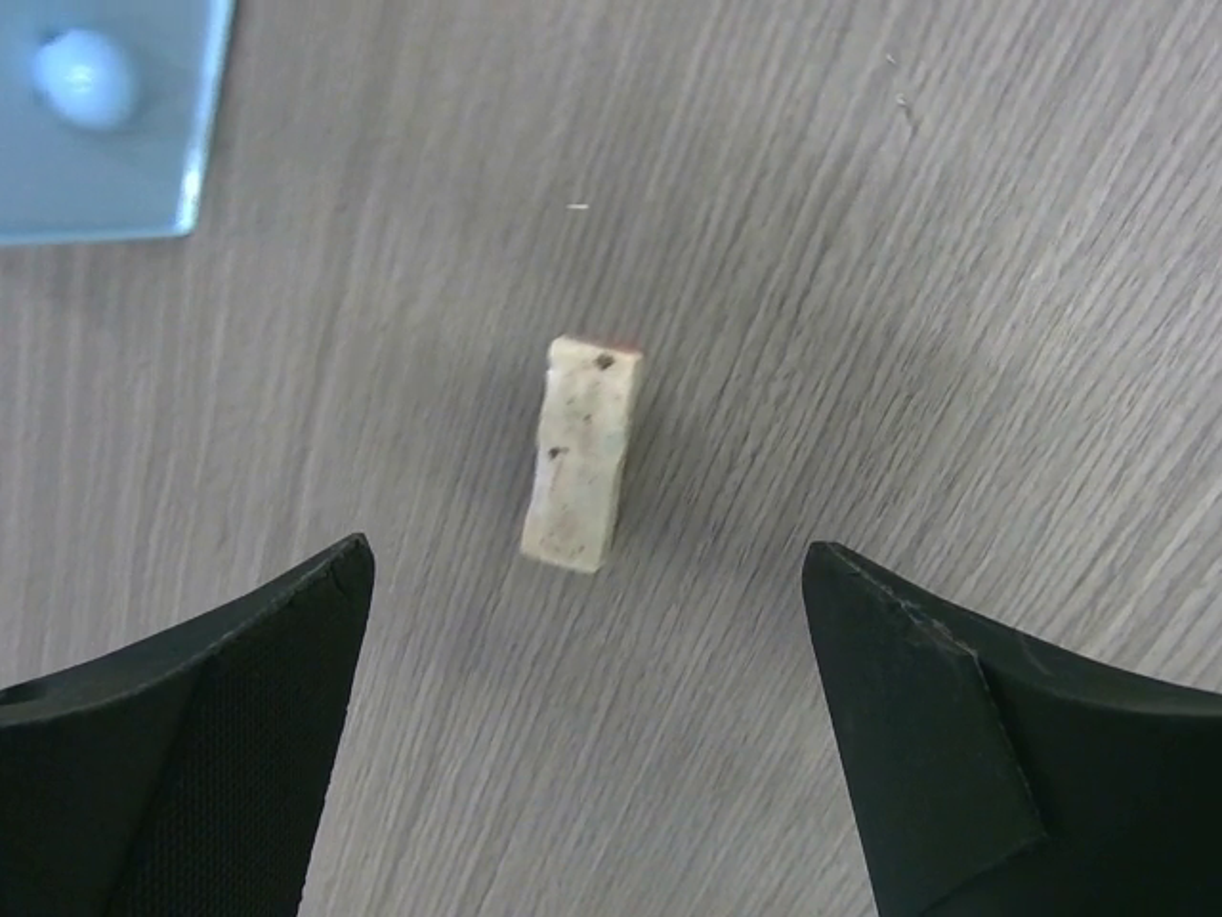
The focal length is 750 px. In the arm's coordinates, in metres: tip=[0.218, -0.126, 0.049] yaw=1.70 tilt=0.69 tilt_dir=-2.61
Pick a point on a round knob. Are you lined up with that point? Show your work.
Round knob: at (86, 81)
Where the gripper would land if lowered straight down: (645, 501)
Offset right in the picture ≈ -0.104 m
Offset up in the picture ≈ 0.092 m
Picture right, in the arm's axes = (cos(yaw), sin(yaw)) = (cos(1.70), sin(1.70)) = (-0.129, 0.992)
Picture up, in the arm's axes = (-sin(yaw), cos(yaw)) = (-0.992, -0.129)
Move = offset right × picture right + offset up × picture up = -0.104 × (-0.129, 0.992) + 0.092 × (-0.992, -0.129) = (-0.078, -0.115) m
New position = tip + move = (0.218, -0.126) + (-0.078, -0.115) = (0.140, -0.241) m
Distance to move = √((-0.078)² + (-0.115)²) = 0.139 m
Lined up (within 0.02 m)? 0.139 ≥ 0.02, so no
